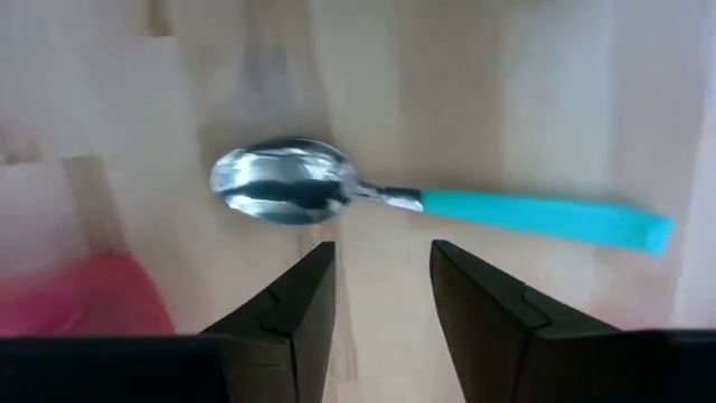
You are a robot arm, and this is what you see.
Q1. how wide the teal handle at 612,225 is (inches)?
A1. 0.6in

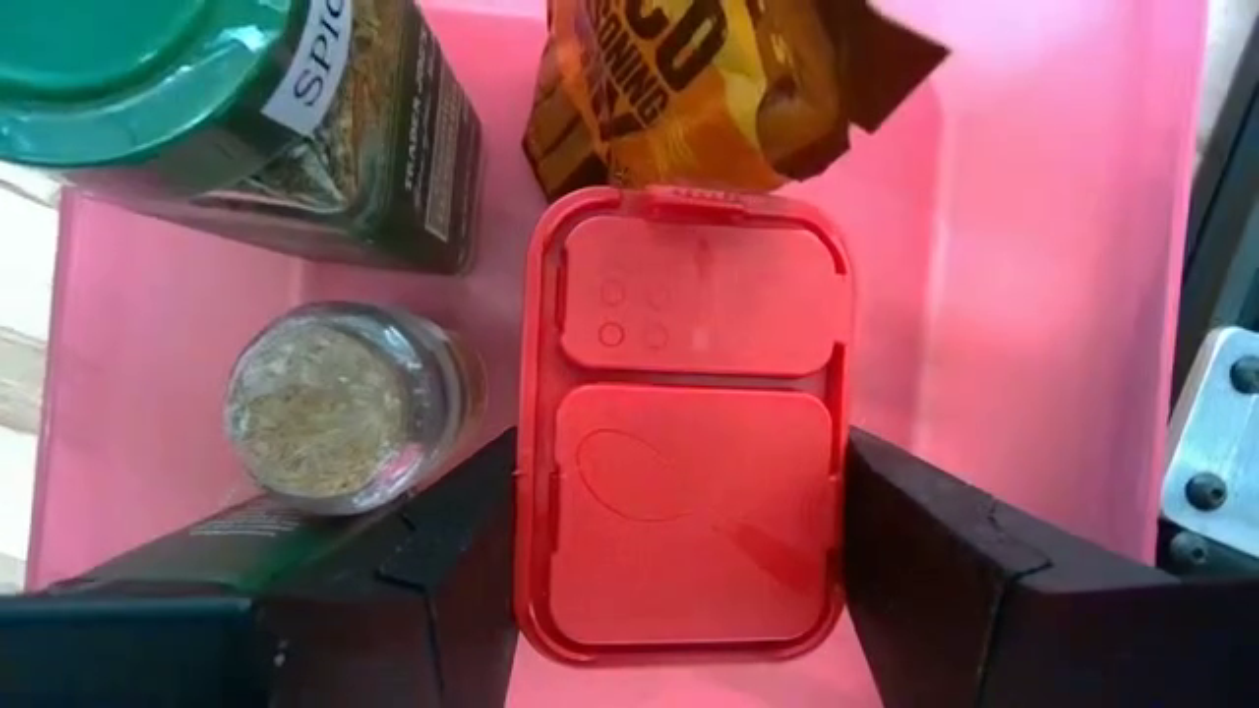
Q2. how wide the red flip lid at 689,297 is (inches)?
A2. 1.7in

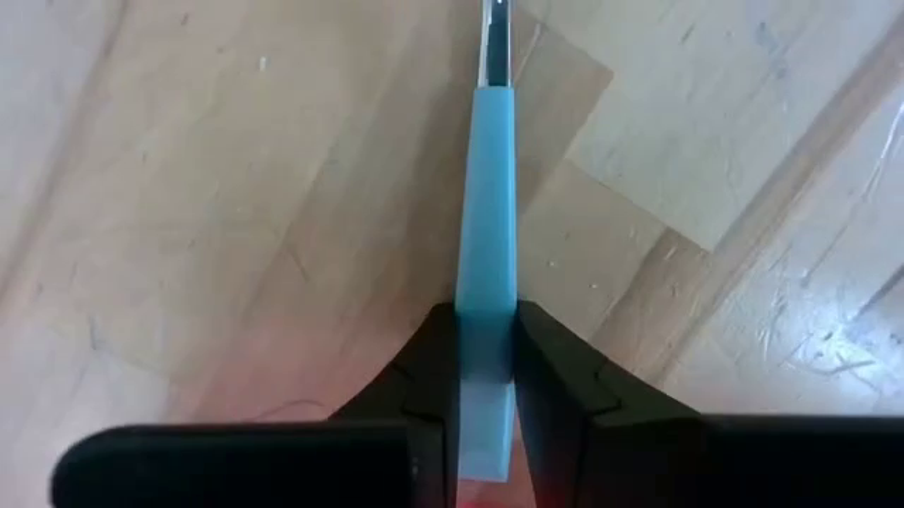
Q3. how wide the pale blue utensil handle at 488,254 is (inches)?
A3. 0.5in

